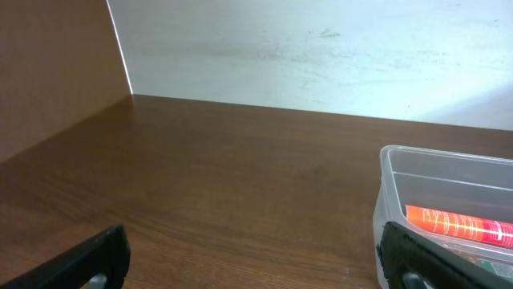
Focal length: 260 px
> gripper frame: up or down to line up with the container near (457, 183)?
Down.
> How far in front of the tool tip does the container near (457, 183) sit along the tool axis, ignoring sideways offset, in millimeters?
167 millimeters.
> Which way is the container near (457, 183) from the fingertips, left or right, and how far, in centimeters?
Right: 22.1 centimeters.
